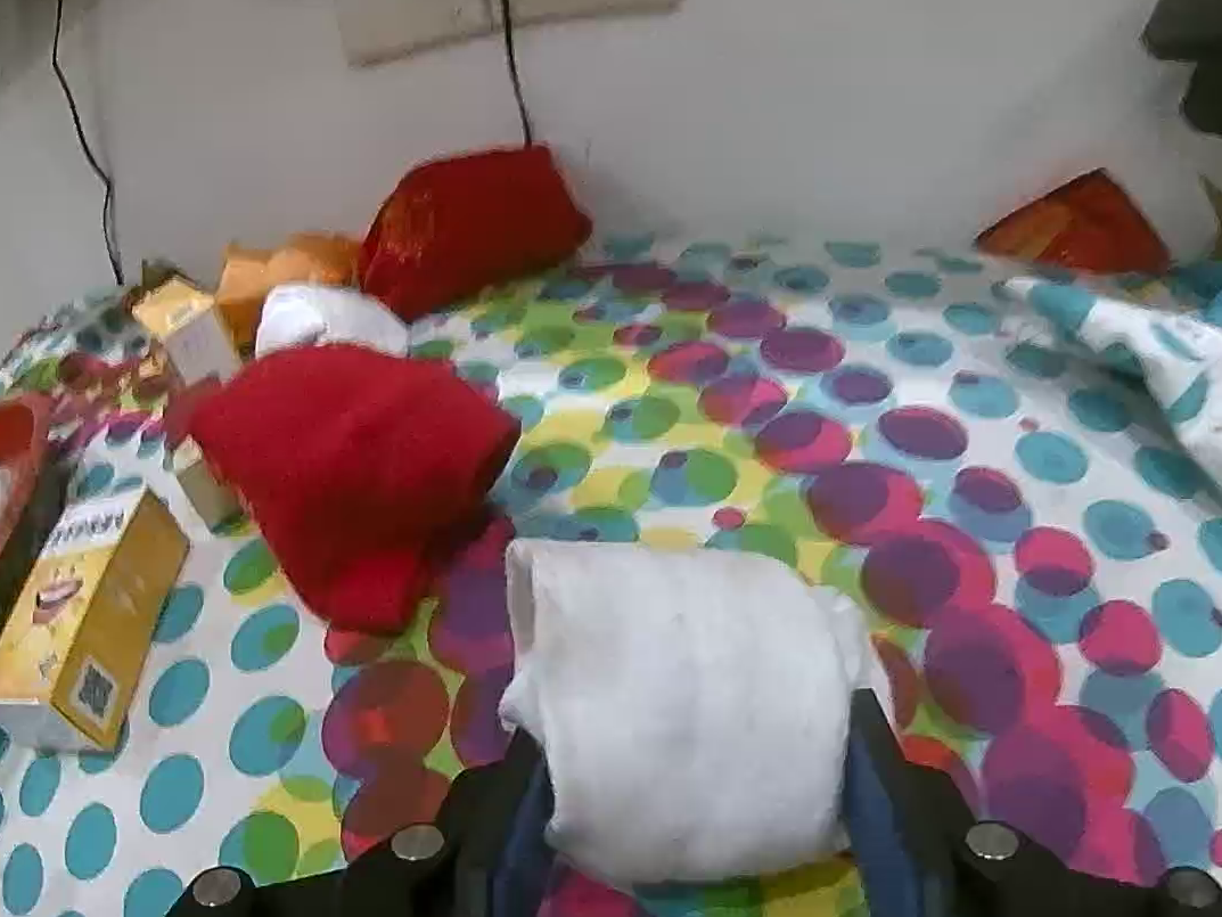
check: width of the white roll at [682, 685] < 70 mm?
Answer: Yes
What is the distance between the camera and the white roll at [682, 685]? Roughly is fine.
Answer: 0.10 m
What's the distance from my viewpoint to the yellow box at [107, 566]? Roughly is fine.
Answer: 0.15 m
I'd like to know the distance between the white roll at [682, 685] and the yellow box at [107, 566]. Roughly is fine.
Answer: 0.18 m
